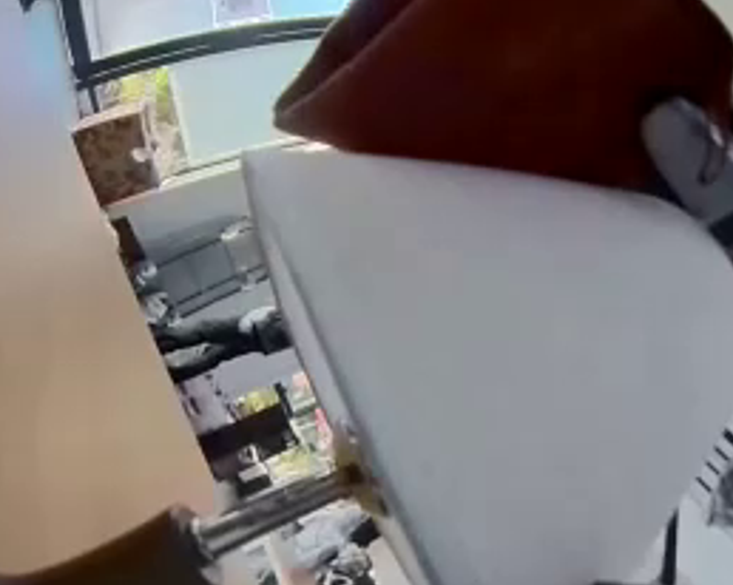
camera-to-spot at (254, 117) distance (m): 3.74
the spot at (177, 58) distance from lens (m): 3.23
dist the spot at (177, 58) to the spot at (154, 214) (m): 1.16
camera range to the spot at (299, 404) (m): 5.47
